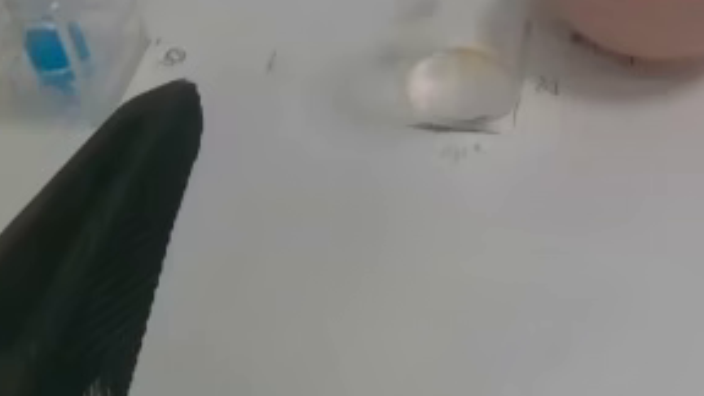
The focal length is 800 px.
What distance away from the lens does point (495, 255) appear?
0.382 metres

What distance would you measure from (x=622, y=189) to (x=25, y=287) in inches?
14.32

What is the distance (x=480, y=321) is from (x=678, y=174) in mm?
143

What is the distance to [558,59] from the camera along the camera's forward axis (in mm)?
478

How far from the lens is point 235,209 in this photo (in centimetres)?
41.5

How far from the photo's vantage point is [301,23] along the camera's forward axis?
522 mm

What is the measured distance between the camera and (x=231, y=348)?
359mm

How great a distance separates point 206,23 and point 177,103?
1.421ft

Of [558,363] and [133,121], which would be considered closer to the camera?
[133,121]

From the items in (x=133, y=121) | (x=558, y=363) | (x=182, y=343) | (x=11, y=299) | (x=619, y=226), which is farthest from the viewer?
(x=619, y=226)

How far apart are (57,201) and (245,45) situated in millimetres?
429

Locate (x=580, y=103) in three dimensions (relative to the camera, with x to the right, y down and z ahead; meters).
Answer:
(0.134, -0.055, 0.450)

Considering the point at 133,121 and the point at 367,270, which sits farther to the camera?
the point at 367,270

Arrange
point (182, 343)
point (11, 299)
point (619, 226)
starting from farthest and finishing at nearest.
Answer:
point (619, 226), point (182, 343), point (11, 299)

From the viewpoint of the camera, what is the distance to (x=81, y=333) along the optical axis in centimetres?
8.6

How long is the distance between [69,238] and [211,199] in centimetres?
33.3

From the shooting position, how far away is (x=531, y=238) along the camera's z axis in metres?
0.387

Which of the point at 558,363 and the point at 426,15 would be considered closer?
the point at 558,363

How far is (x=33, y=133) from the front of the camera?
0.466 meters

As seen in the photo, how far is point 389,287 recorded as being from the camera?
374 millimetres

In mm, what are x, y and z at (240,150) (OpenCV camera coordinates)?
(-60, -27, 445)

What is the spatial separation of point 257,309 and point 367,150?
0.372ft

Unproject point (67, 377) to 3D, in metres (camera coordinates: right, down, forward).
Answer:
(-0.028, 0.018, 0.083)
